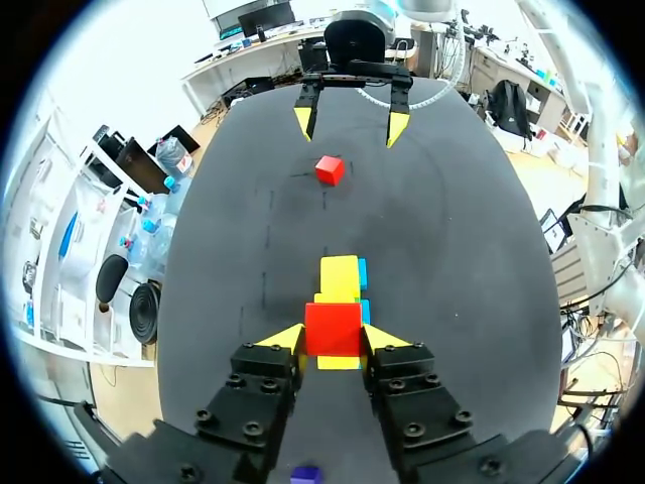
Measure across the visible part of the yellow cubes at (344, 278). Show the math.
Actual size ≈ 3.1 cm
Endpoints: (320, 278), (359, 278)
Size in the image = 359 - 320 = 39 px
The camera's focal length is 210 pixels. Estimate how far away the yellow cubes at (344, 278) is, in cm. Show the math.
Distance from the camera = focal length · actual size / size in the image = 210 · 3.1 / 39 = 16.7 cm
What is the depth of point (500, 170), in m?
0.292
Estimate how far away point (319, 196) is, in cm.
31.2
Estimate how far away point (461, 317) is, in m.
0.217
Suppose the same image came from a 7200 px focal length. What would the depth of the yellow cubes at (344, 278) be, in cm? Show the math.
Distance from the camera = focal length · actual size / size in the image = 7200 · 3.1 / 39 = 572.3 cm
